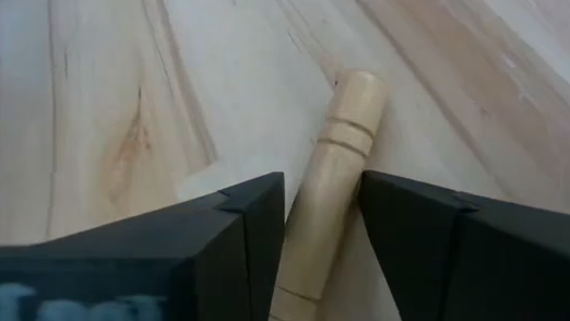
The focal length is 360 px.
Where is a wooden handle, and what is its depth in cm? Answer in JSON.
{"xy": [343, 145], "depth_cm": 9.2}
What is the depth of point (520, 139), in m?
0.087
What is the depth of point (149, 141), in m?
0.119
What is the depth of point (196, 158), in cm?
11.1
